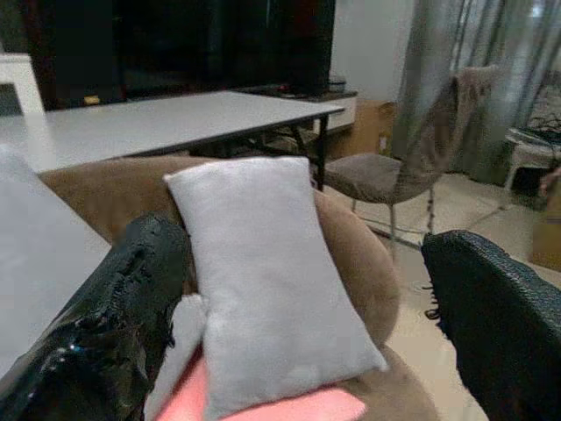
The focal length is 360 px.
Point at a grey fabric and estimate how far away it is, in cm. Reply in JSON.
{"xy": [285, 333], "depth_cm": 47.9}
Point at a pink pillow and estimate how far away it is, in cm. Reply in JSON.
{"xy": [331, 403], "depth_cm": 50.2}
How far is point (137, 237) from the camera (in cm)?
7.5
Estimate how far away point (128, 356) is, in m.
0.065
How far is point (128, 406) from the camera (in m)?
0.066
